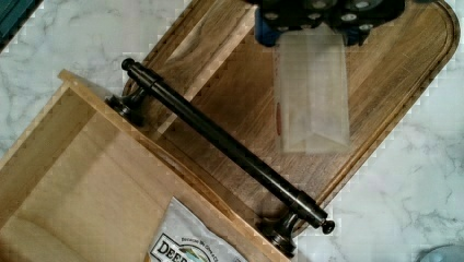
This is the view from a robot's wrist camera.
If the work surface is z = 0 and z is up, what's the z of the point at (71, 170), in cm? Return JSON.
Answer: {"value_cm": 2.2}
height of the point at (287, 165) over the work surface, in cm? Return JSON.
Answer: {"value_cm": 2.2}
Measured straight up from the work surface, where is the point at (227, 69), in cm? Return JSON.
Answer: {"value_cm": 1.9}
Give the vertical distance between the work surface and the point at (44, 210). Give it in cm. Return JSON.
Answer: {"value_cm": 2.3}
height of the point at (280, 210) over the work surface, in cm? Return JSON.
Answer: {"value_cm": 1.6}
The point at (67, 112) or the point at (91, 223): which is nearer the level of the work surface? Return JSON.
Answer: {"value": "point at (91, 223)"}
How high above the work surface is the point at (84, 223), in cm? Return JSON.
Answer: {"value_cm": 2.3}
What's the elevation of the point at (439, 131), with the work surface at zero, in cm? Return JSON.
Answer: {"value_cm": 0.0}
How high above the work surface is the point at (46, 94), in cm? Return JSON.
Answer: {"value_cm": 0.0}
